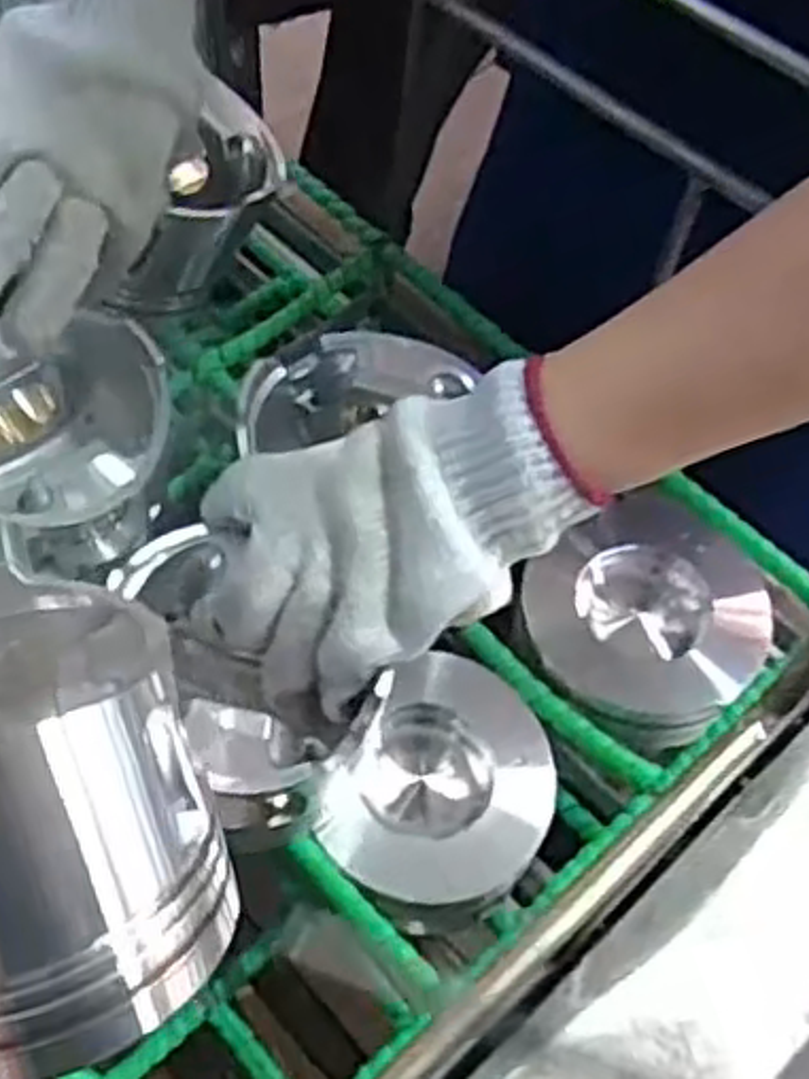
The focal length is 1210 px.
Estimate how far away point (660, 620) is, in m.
0.556
